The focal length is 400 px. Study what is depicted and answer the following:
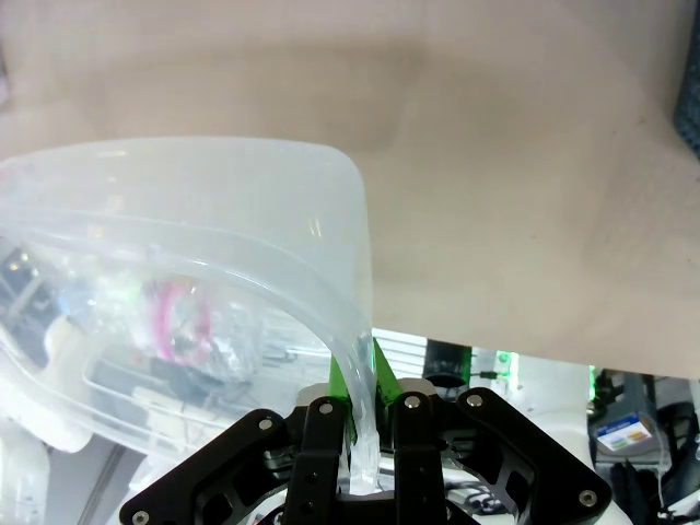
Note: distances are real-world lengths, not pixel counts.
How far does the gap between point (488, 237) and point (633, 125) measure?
0.158 metres

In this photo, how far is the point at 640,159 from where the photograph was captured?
241 mm

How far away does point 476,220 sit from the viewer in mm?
321

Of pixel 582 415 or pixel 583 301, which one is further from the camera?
pixel 582 415

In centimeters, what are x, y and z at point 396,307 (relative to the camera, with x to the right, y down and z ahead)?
(4.8, 3.9, 41.5)

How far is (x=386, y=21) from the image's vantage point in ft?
0.754

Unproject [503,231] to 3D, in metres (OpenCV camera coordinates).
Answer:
(0.130, -0.034, 0.321)

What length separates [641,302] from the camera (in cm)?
32.8

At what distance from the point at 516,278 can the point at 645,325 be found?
0.572 feet

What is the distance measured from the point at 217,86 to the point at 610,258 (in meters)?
0.373

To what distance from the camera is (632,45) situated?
18.8 centimetres

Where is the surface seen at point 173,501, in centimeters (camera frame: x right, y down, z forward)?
(-4.1, 5.4, 7.5)

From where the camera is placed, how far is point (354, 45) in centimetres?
24.7

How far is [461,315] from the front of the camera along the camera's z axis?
0.401 meters

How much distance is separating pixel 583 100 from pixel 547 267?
0.518 ft

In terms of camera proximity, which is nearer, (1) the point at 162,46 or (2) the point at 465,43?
(2) the point at 465,43

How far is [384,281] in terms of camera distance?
0.395m

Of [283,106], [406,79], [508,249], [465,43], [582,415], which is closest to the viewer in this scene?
[465,43]

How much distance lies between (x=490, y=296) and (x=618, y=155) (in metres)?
0.183

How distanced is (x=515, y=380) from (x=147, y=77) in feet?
1.983

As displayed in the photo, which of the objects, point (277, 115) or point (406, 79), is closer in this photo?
point (406, 79)

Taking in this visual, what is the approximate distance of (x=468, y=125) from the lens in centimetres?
26.8

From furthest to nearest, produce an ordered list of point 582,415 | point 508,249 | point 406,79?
point 582,415 → point 508,249 → point 406,79
